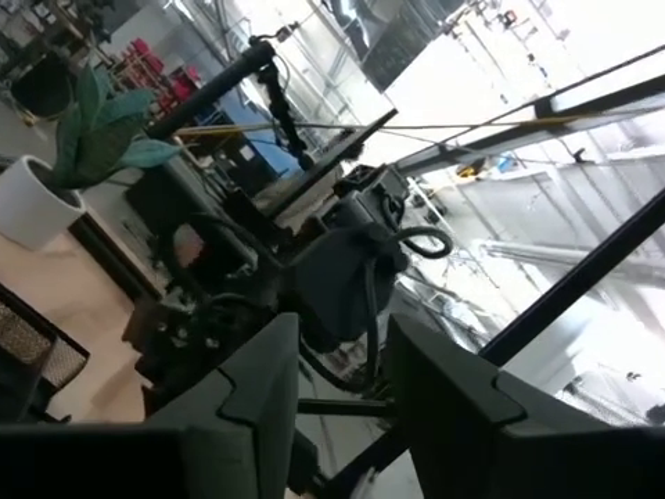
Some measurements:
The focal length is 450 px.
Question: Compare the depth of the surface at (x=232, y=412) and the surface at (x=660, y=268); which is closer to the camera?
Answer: the surface at (x=232, y=412)

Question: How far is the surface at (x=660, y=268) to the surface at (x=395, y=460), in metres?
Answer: 2.67 metres

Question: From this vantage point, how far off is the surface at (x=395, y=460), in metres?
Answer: 0.72 metres

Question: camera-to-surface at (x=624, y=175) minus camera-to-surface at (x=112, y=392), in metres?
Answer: 2.20 metres

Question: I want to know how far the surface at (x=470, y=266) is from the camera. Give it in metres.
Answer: 3.94 metres

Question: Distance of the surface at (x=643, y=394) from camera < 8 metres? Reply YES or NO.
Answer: YES

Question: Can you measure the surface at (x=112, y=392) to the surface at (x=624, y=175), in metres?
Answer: 2.93 metres

